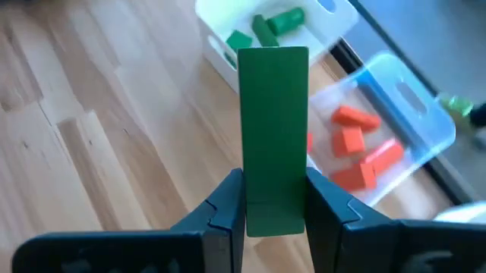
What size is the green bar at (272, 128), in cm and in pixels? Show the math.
True size ≈ 7.3 cm
Edges: (272, 46), (272, 236)
Size in the image = 236 − 46 = 190 px
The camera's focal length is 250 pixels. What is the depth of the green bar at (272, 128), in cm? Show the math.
Depth = focal length × true size ÷ size in the image = 250 × 7.3 ÷ 190 = 9.6 cm
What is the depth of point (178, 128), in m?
0.327
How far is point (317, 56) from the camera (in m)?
0.380
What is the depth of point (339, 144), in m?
0.343
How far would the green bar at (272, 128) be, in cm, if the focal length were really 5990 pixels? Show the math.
Depth = focal length × true size ÷ size in the image = 5990 × 7.3 ÷ 190 = 230.1 cm
